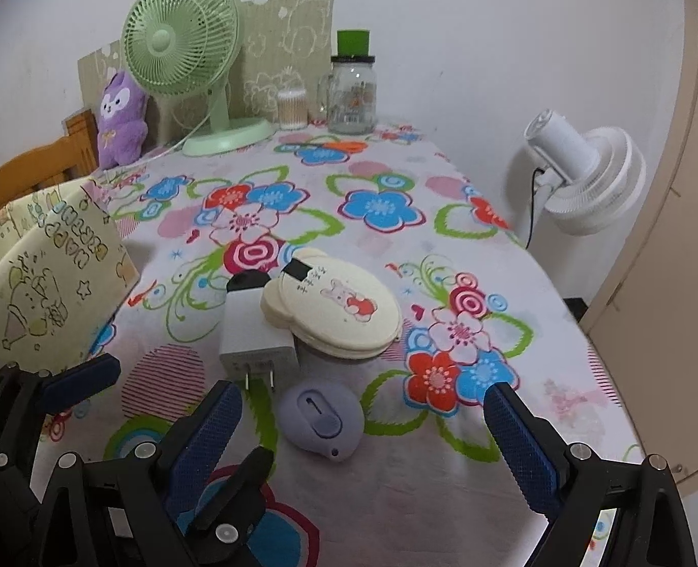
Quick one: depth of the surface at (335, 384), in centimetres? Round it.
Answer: The range from the camera to the surface at (335, 384) is 15 cm.
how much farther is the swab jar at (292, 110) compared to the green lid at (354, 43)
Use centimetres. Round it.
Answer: The camera's distance to the swab jar at (292, 110) is greater than its distance to the green lid at (354, 43) by 12 cm.
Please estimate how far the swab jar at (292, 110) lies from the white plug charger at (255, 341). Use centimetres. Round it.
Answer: Measured in 3D, the distance from the swab jar at (292, 110) to the white plug charger at (255, 341) is 50 cm.
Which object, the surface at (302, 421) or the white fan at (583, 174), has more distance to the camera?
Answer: Of the surface at (302, 421) and the white fan at (583, 174), the more distant from the viewpoint is the white fan at (583, 174).
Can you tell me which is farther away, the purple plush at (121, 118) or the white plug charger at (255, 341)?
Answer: Looking at the purple plush at (121, 118) and the white plug charger at (255, 341), the one further back is the purple plush.
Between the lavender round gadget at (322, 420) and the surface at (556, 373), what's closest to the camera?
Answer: Between the surface at (556, 373) and the lavender round gadget at (322, 420), the nearer to the camera turns out to be the lavender round gadget at (322, 420).
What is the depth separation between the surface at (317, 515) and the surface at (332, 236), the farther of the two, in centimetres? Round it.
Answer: Relative to the camera, the surface at (332, 236) is deeper than the surface at (317, 515) by 15 cm.
